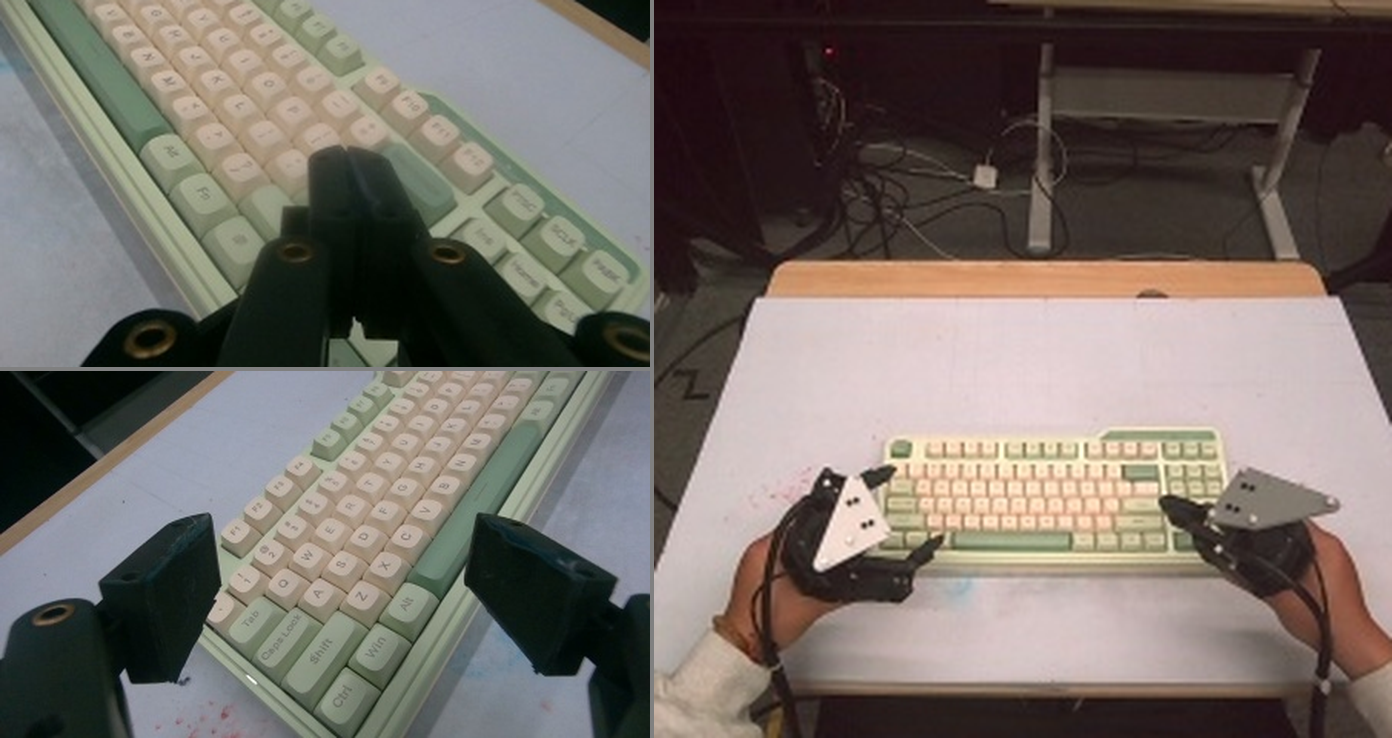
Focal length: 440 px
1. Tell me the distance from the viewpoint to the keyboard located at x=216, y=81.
Approximately 196 mm
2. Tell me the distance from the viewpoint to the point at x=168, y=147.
Approximately 170 mm
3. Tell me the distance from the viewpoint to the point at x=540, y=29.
Approximately 362 mm
